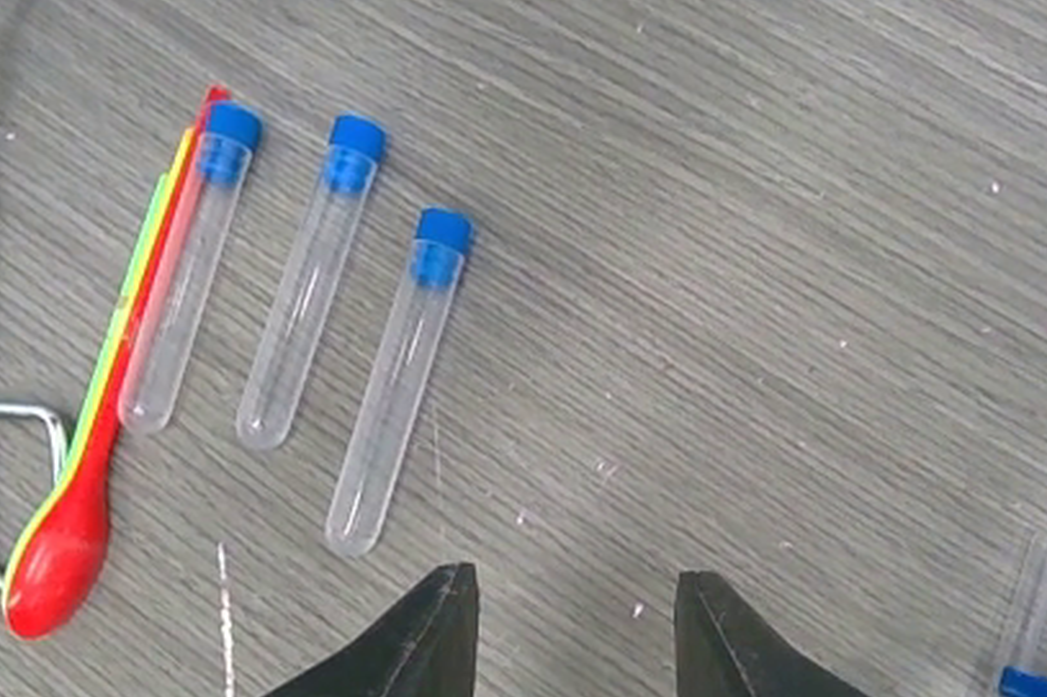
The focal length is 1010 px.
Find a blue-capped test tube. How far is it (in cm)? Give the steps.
Location: (428, 291)
Edge pixels: (343, 555), (452, 211)
Size in the image = √((452 - 343)² + (555 - 211)²) = 361 px
Physical size ≈ 8.6 cm
Distance = focal length × physical size / size in the image = 1010 × 8.6 / 361 = 24.1 cm
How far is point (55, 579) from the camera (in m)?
0.23
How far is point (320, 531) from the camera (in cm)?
24.1
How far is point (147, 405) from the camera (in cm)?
24.5
